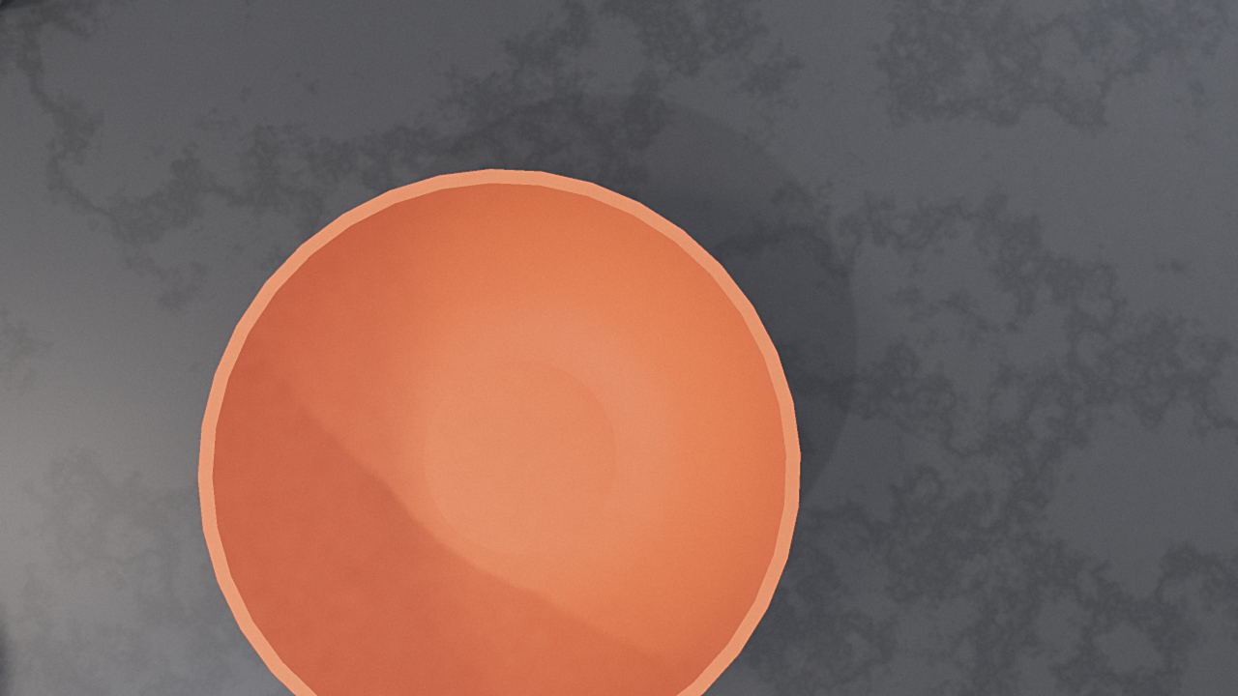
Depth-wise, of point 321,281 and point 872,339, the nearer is point 321,281.
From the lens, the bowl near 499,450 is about 257 millimetres away.
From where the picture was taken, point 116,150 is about 266 millimetres away.
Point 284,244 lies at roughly 264 millimetres from the camera.
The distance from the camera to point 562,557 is 255 millimetres.
